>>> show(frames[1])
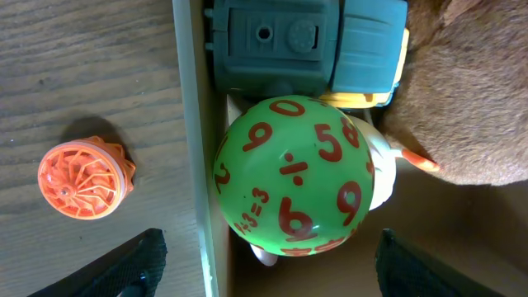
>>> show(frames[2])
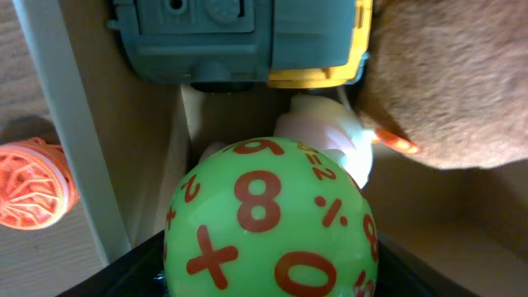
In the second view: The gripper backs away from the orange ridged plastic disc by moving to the right.
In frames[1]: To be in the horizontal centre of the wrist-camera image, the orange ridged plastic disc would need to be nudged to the right.
